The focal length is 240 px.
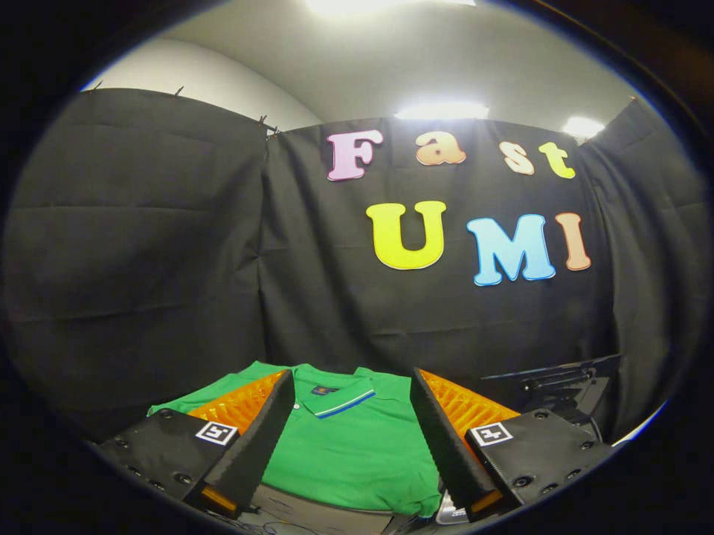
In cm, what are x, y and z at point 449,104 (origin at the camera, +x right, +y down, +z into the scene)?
(104.5, -217.1, 202.8)

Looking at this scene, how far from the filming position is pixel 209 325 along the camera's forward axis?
723mm

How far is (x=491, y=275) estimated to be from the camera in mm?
863

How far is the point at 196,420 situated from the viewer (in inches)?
2.39

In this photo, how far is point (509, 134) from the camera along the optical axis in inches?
36.23

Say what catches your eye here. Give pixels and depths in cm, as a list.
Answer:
- black cloth wall (175,259): 64.1 cm
- green polo shirt (354,446): 20.4 cm

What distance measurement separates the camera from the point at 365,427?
244 mm

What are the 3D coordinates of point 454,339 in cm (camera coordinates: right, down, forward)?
(38.6, 32.1, 86.7)

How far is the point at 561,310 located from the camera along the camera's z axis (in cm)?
75.6

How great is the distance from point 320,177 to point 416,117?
67.2 centimetres

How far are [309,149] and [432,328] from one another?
1.107 metres

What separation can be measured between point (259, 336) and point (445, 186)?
1086 millimetres

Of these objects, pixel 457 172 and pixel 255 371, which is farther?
pixel 457 172

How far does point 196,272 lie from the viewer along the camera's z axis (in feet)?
2.341

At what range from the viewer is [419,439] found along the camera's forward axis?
0.684ft

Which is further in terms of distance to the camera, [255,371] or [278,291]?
[278,291]

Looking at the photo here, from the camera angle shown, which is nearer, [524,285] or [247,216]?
[524,285]

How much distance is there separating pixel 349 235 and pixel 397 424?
2.800ft
